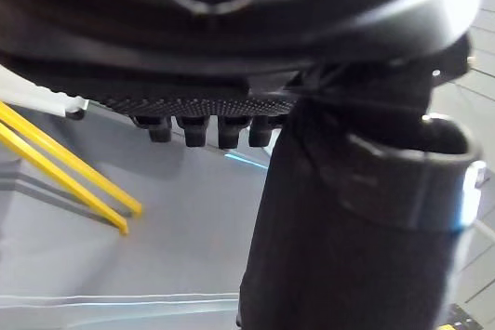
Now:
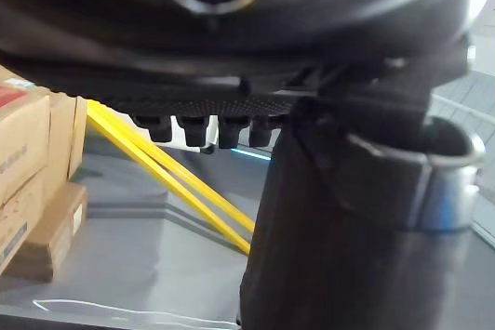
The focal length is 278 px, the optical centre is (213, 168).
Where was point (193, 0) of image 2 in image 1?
moved
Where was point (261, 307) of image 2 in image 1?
on the gripper
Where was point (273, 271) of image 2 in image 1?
on the gripper
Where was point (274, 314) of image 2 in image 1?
on the gripper
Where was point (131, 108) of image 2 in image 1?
on the gripper
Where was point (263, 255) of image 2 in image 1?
on the gripper
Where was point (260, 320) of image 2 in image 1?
on the gripper
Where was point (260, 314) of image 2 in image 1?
on the gripper
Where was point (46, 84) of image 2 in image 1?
on the gripper
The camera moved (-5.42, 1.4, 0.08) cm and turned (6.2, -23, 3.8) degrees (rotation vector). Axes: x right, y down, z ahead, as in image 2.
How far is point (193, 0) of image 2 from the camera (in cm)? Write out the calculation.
In image 1: it moved, so can't triangulate
Estimated depth: about 4.7 cm
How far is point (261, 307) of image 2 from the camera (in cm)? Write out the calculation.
In image 1: it moves with the camera, so can't triangulate
Estimated depth: about 6.7 cm
